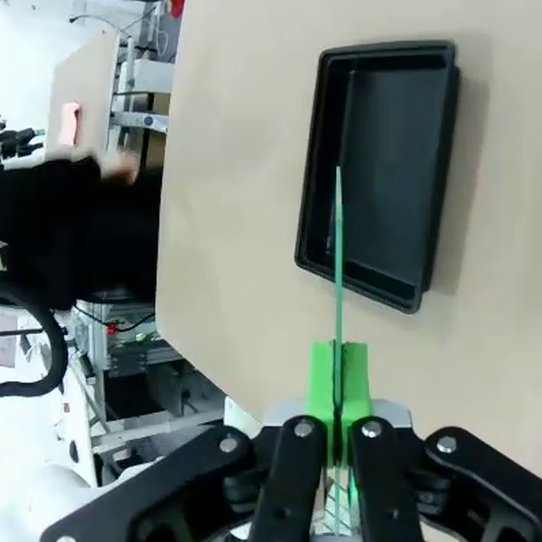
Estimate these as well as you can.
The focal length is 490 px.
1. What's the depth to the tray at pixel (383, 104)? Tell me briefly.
The z-distance from the camera to the tray at pixel (383, 104) is 38.3 centimeters.
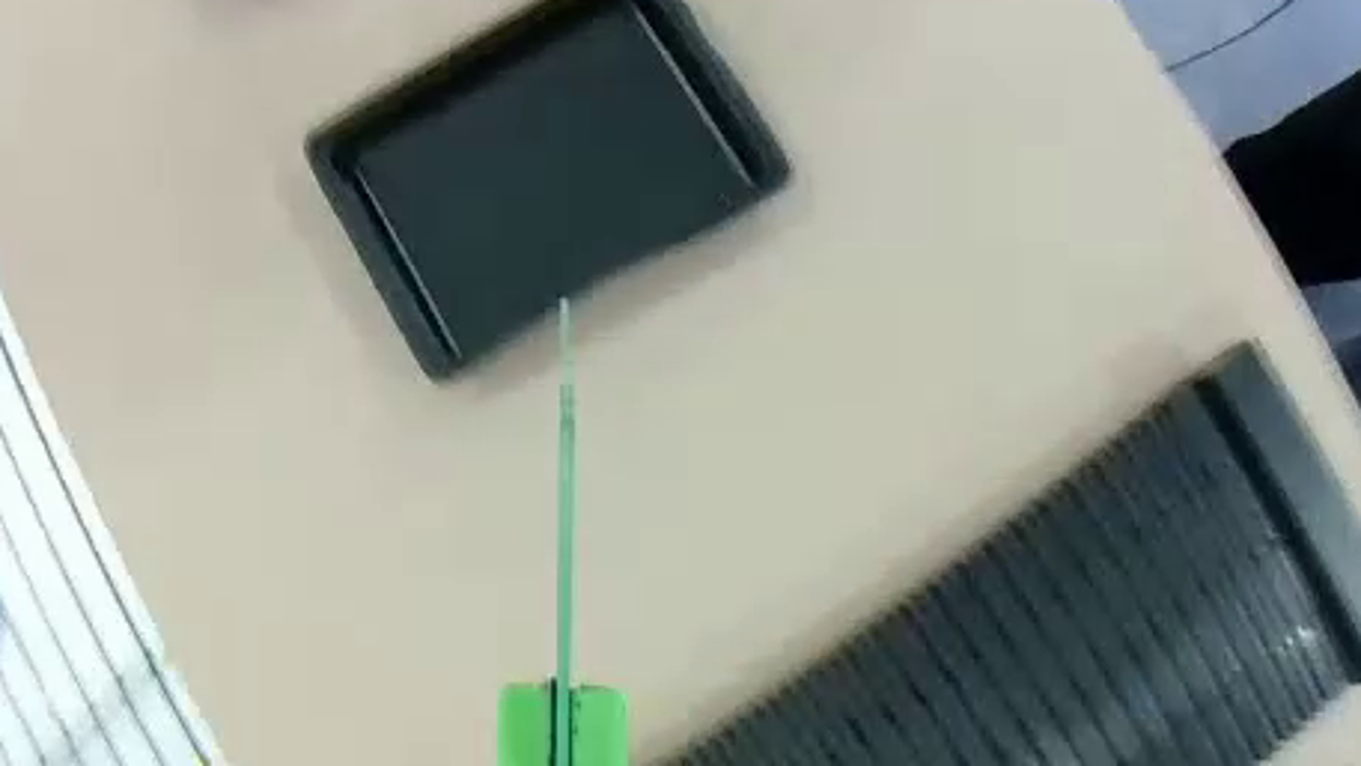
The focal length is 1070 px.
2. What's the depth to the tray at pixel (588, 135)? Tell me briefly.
The z-distance from the camera to the tray at pixel (588, 135) is 50.1 centimeters.
